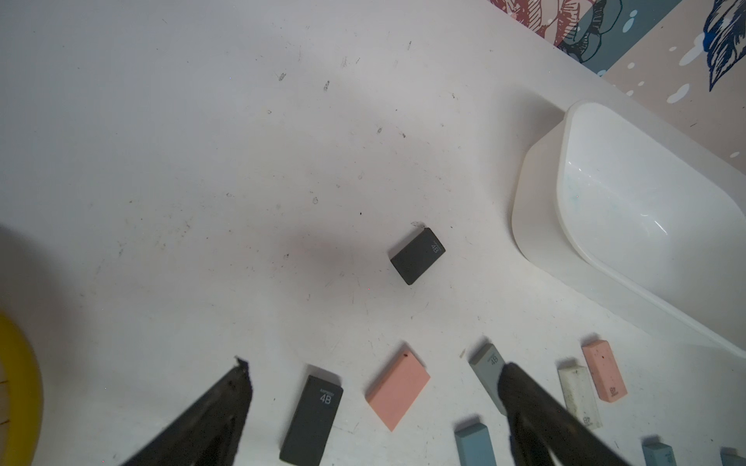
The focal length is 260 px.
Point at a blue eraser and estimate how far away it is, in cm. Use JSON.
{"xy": [472, 437], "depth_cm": 19.2}
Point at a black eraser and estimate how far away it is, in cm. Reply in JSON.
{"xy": [420, 253], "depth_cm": 22.0}
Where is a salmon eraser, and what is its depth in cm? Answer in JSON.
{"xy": [392, 395], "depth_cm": 18.5}
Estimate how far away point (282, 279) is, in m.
0.19
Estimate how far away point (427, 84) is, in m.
0.29
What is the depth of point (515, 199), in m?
0.26
